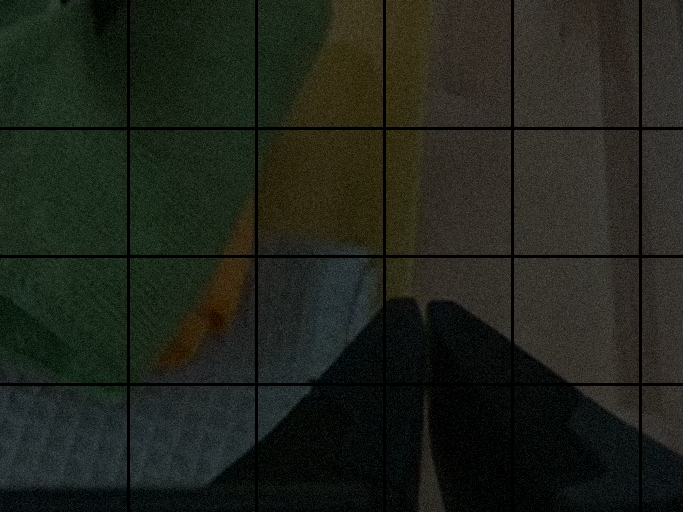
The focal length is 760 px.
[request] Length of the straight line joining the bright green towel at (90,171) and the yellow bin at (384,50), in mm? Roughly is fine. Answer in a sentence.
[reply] It comes to 166 millimetres.
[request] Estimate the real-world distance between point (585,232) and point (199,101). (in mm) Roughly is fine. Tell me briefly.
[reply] Looks like 171 millimetres.
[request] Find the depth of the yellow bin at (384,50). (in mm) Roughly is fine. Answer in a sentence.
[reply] The yellow bin at (384,50) sits about 323 millimetres away.
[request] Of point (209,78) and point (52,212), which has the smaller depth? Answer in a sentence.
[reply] I'd say point (52,212).
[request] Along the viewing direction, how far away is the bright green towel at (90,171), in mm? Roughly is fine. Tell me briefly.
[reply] Roughly 197 millimetres from the viewpoint.
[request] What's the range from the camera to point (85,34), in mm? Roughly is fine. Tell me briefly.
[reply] Roughly 205 millimetres.
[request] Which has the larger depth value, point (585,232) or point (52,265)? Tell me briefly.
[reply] Looks like point (585,232).
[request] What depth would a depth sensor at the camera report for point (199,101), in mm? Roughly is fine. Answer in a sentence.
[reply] It's about 221 millimetres away.
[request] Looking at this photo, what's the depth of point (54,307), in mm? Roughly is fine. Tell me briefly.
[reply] About 185 millimetres.
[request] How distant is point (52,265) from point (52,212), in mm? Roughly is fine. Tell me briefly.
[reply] Approximately 14 millimetres.
